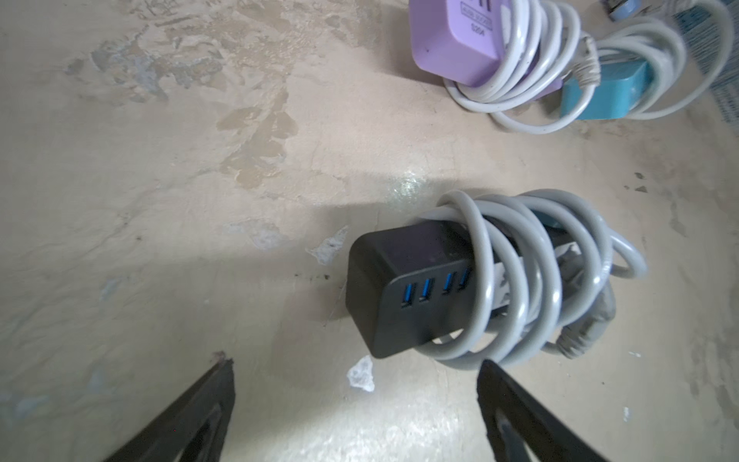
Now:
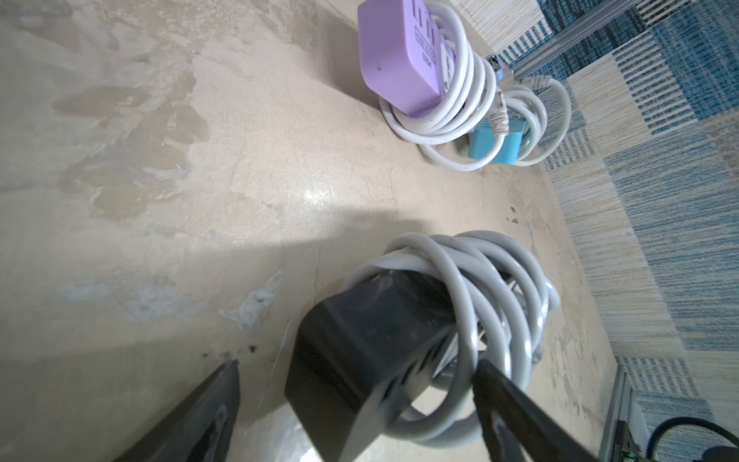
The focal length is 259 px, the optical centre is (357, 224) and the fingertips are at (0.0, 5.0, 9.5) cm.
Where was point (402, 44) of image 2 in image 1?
[445, 22]
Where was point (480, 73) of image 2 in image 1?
[554, 22]
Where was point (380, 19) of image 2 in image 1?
[427, 5]
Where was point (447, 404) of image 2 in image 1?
[465, 328]
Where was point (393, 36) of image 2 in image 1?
[438, 17]
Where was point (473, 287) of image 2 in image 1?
[496, 229]
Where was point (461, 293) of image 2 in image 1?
[479, 232]
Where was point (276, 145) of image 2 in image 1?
[344, 132]
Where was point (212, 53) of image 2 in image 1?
[298, 71]
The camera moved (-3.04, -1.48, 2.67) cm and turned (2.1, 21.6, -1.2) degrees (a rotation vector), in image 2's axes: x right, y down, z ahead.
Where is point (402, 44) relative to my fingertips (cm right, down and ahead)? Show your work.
Match in image 1: (445, 22)
Lens distortion: small
Without the rotation = (445, 22) rotated by (-2.1, -21.6, 1.2) degrees = (347, 48)
Shift in x = 347 − 402 = -55 px
Pixels from centre = 347 − 357 = -10 px
Depth = (focal length × move right − pixels from centre × move ahead) / shift = (259 × (-3.04) − (-10) × 2.67) / (-55) = (-787.36 − (-26.7)) / (-55) = -760.66 / (-55) = 13.8 cm
Right of the camera ≈ 2.4 cm
Down from the camera ≈ -9.0 cm
Offset = (right, down, depth) − fingertips = (2.4, -9.0, 13.8) − (0.0, 5.0, 9.5) = (2.4, -14.0, 4.3) cm
Would closing now pinch that exact spot? no
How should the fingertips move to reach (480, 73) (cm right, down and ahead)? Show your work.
Match in image 1: (554, 22)
Lens distortion: small
Without the rotation = (554, 22) rotated by (-2.1, -21.6, 1.2) degrees = (430, 72)
Shift in x = 430 − 480 = -50 px
Pixels from centre = 430 − 357 = 73 px
Depth = (focal length × move right − pixels from centre × move ahead) / shift = (259 × (-3.04) − 73 × 2.67) / (-50) = (-787.36 − 194.91) / (-50) = -982.27 / (-50) = 19.6 cm
Right of the camera ≈ 9.3 cm
Down from the camera ≈ -10.7 cm
Offset = (right, down, depth) − fingertips = (9.3, -10.7, 19.6) − (0.0, 5.0, 9.5) = (9.3, -15.7, 10.1) cm
Would closing now pinch that exact spot? no
